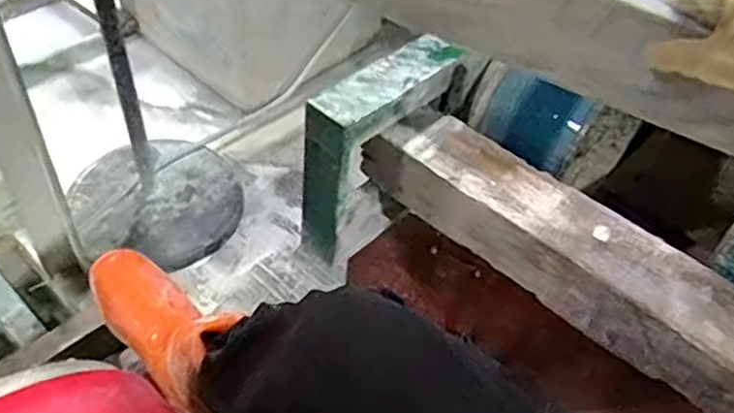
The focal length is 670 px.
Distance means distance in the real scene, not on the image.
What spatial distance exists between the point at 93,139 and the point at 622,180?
1416mm

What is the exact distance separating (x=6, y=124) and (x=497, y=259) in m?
0.577

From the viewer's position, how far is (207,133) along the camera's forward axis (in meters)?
1.708

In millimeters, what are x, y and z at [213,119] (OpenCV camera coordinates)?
(-409, -229, 1751)

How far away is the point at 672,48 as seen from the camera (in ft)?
1.633

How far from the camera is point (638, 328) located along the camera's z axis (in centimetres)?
68.8

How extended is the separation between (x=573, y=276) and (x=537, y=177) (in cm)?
12.6

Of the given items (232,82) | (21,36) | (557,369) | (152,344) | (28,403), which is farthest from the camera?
(21,36)

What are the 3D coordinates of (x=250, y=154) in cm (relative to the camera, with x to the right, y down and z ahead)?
(-29.4, -12.9, 165.3)

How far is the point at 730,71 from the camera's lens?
1.529 feet

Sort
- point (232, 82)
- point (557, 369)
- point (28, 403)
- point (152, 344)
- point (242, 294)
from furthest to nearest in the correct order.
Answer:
point (232, 82) > point (242, 294) > point (557, 369) > point (152, 344) > point (28, 403)

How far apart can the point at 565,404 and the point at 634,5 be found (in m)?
0.781

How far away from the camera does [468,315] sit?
1.107 m

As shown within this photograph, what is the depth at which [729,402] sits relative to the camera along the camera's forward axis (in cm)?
66.1

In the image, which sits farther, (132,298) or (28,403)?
(132,298)

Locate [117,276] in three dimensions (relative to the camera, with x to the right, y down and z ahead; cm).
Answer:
(-27.7, 7.8, 72.5)

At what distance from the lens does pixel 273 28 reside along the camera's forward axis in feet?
5.272

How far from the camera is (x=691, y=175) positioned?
1.373m

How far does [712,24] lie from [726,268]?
1.091ft

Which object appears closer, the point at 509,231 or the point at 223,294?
the point at 509,231

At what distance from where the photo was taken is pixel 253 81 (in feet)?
5.578

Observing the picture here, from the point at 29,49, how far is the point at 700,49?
2033 millimetres

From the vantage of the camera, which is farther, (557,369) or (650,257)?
(557,369)
